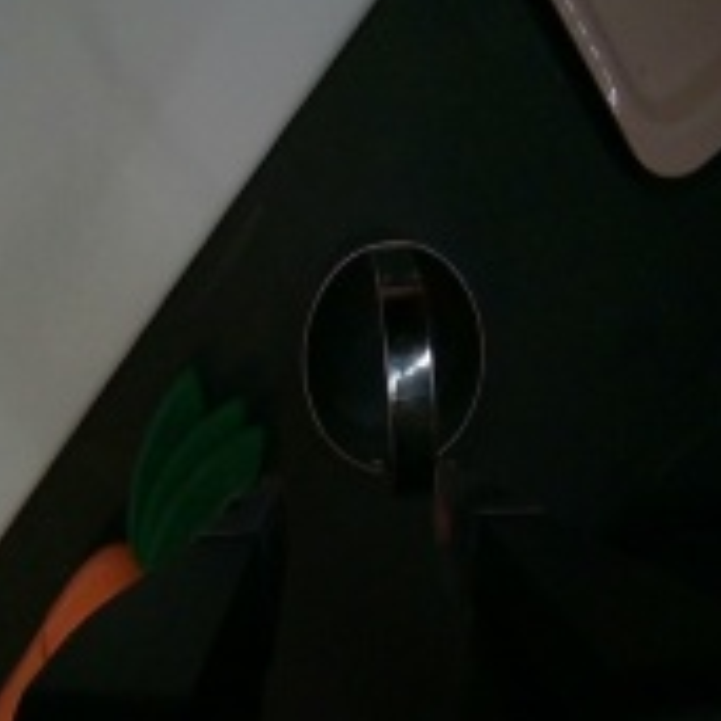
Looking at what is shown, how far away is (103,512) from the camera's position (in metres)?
0.23

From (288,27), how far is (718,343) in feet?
0.54

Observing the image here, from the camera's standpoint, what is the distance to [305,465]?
0.23m

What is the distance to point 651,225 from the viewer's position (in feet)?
0.75

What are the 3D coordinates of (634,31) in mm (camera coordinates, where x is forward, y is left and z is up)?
(219, -87, 78)

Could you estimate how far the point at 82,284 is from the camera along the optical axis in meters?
0.22

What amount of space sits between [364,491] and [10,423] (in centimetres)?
12.5

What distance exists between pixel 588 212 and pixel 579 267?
0.01 metres

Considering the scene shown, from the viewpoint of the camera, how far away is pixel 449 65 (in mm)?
217

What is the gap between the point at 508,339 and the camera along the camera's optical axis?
230mm

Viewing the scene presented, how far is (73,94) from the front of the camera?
0.692 feet

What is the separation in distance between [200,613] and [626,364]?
0.19 meters

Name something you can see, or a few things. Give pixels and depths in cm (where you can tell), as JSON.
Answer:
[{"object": "white board", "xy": [40, 183], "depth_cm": 21.4}, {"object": "pale-pink plate", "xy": [693, 14], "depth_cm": 21.9}, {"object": "toy carrot", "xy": [124, 562], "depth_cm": 22.6}, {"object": "cookie cutter", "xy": [398, 352]}]

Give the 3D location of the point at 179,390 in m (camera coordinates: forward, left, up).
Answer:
(0.223, 0.062, -0.008)

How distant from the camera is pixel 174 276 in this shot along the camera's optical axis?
8.66 inches
